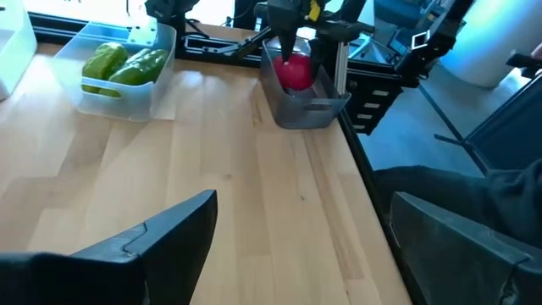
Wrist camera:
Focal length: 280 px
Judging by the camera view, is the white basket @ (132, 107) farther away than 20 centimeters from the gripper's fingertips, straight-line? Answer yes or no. Yes
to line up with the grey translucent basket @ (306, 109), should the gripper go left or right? Right
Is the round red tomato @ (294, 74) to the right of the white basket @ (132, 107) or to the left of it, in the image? Right
